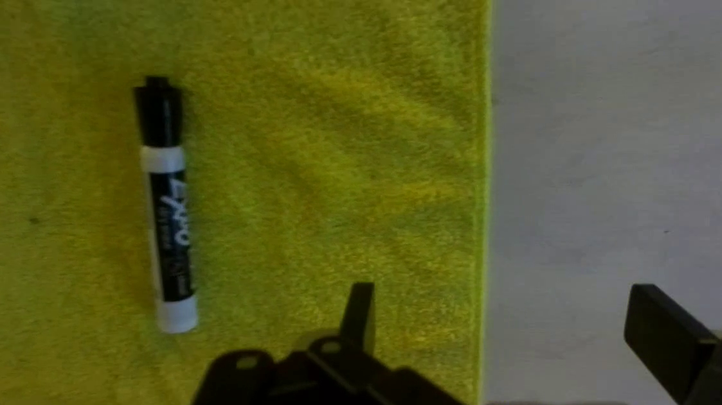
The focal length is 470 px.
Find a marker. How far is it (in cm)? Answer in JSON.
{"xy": [158, 101], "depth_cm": 20.3}
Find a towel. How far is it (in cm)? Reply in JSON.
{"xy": [335, 90], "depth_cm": 20.2}
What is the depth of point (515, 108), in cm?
19.9
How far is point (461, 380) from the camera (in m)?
0.259
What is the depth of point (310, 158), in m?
0.215
